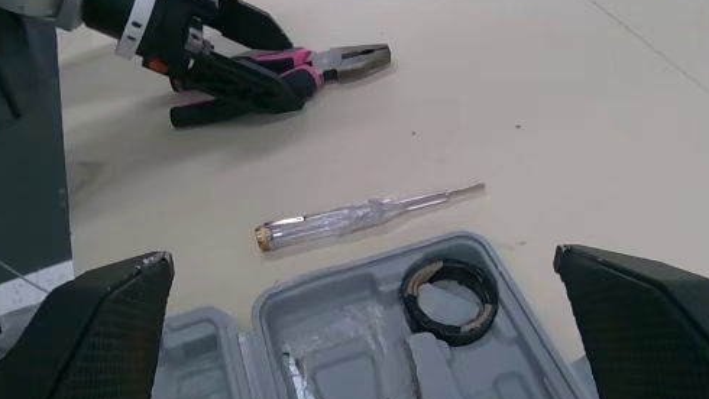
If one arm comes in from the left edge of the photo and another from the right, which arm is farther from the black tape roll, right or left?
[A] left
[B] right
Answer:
A
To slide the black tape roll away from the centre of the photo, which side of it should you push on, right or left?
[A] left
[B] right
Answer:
A
